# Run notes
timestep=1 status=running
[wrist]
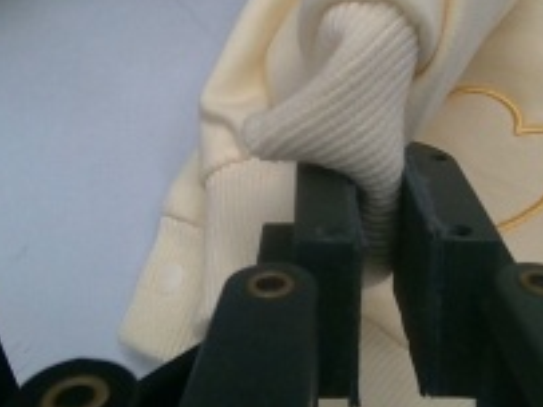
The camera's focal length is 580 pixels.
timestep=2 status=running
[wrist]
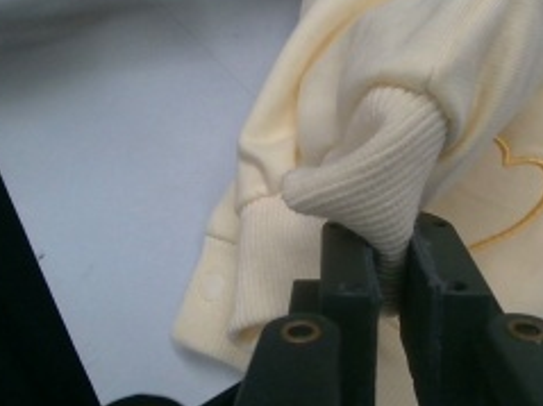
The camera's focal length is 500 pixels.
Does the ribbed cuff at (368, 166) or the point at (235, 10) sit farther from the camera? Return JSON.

{"estimate": "point at (235, 10)"}

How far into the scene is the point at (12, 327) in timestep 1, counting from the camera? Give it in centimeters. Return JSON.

{"estimate_cm": 18.2}

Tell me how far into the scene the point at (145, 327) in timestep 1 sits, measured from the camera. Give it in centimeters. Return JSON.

{"estimate_cm": 17.0}

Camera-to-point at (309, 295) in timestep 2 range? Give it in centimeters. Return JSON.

{"estimate_cm": 8.2}

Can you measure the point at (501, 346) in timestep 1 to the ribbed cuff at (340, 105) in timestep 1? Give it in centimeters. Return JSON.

{"estimate_cm": 4.3}

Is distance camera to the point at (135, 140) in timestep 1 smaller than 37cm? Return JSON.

{"estimate": true}

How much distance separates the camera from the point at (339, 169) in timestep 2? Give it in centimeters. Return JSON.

{"estimate_cm": 9.1}

